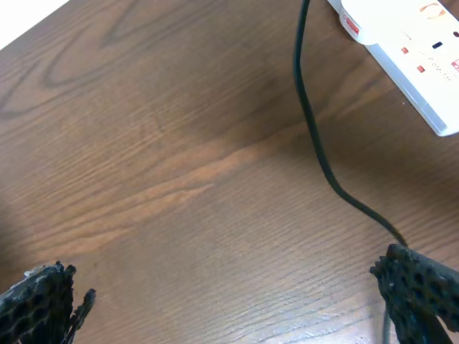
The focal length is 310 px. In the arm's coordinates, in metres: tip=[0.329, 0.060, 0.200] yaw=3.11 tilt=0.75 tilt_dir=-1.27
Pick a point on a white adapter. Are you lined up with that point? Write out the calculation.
White adapter: pixel (453, 80)
Spot straight below the gripper: (280, 266)
Offset right in the image ≈ 0.150 m
Offset up in the image ≈ 0.147 m
Image right, in the arm's axes = (cos(yaw), sin(yaw)) = (cos(3.11), sin(3.11)) = (-1.000, 0.032)
Image up, in the arm's axes = (-sin(yaw), cos(yaw)) = (-0.032, -1.000)
Move = offset right × image right + offset up × image up = 0.150 × (-1.000, 0.032) + 0.147 × (-0.032, -1.000) = (-0.155, -0.142) m
Goal = tip + move = (0.329, 0.060) + (-0.155, -0.142) = (0.174, -0.082) m
Length of the move = √((-0.155)² + (-0.142)²) = 0.210 m
Lined up (within 0.02 m)? 0.210 ≥ 0.02, so no
